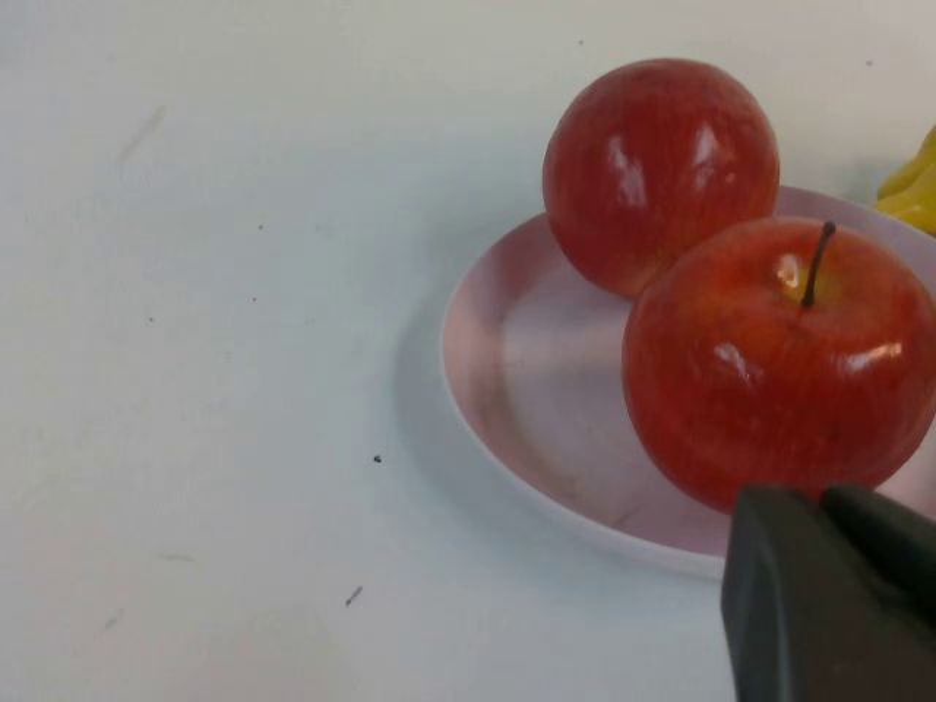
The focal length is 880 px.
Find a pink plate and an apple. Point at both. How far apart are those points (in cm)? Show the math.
Pink plate: at (531, 335), depth ≈ 32.6 cm
Apple: at (661, 154), depth ≈ 27.0 cm
Gap in the image plane ≈ 6.3 cm
Depth gap = 32.6 − 27.0 = 5.6 cm
Total distance = √(gap in the image plane² + depth gap²) = √(6.3² + 5.6²) = 8.4 cm
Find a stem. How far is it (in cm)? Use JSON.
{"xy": [808, 300], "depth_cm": 21.6}
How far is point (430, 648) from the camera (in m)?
0.24
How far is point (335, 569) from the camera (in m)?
0.26
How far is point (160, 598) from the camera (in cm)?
25.8
